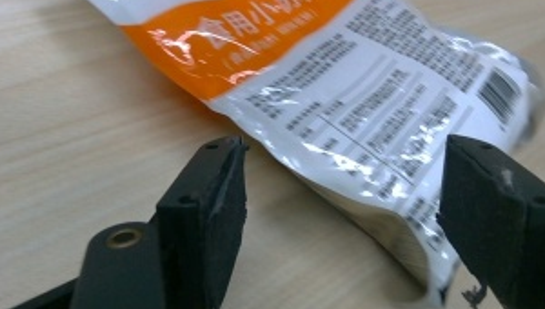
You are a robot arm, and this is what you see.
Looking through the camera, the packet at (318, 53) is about 16 centimeters away.
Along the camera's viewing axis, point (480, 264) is 8 centimeters out.
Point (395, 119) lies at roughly 15 centimeters from the camera.
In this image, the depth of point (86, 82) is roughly 15 centimeters.
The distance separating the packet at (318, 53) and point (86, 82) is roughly 9 centimeters.
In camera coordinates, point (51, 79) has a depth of 14 centimeters.
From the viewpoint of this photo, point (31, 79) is 14 centimeters away.
